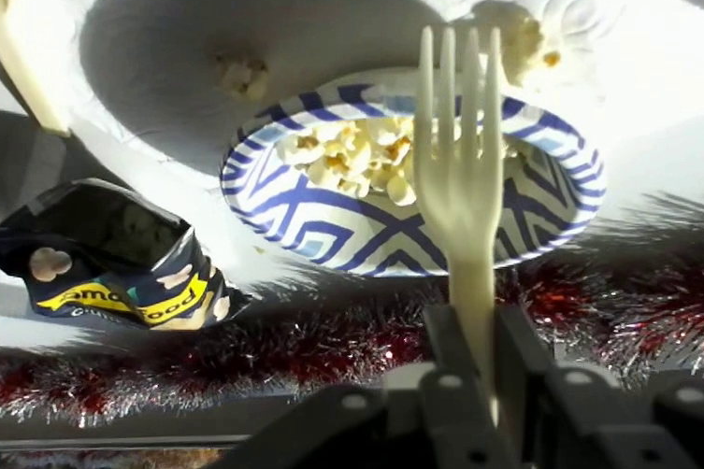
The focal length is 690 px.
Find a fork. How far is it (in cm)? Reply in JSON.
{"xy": [456, 167], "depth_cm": 17.4}
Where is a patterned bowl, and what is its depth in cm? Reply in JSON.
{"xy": [361, 235], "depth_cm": 33.2}
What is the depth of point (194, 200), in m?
0.376
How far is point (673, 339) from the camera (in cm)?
40.3
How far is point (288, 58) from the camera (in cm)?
25.6
